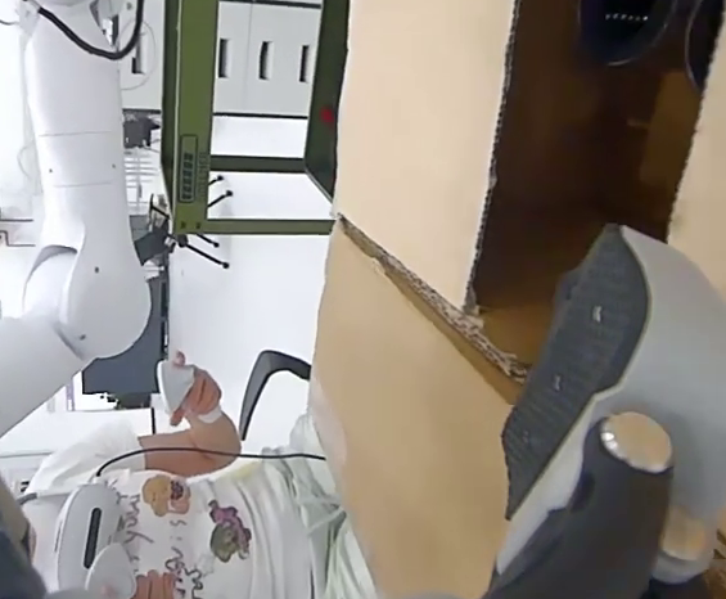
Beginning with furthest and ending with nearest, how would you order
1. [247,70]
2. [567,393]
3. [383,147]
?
[247,70] > [383,147] > [567,393]

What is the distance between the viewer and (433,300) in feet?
0.797

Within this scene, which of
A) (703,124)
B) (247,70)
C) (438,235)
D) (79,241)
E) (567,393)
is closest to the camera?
(567,393)

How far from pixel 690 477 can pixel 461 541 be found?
14.5 cm

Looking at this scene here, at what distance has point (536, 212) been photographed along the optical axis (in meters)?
0.327

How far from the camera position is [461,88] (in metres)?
0.197

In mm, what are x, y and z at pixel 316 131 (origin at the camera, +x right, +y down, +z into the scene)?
(-103, -347, 1239)

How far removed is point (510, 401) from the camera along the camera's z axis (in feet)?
0.638

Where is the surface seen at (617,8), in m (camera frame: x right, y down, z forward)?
(0.104, -0.120, 0.252)

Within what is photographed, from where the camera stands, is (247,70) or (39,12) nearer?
(39,12)

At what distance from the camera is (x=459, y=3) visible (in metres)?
0.189

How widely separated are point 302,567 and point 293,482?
0.371 feet

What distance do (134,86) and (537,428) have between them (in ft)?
6.218

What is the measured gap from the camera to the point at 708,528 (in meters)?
0.086

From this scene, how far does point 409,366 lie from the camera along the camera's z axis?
0.251 metres

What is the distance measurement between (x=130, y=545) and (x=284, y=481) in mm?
229

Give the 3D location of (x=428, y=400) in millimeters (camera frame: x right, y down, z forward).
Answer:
(22, 37, 239)

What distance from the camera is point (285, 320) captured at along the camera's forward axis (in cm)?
306.3

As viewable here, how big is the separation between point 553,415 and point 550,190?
0.940 ft

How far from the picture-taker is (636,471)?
7.6 cm

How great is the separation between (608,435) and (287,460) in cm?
91.1

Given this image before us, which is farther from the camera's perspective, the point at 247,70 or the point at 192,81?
the point at 247,70
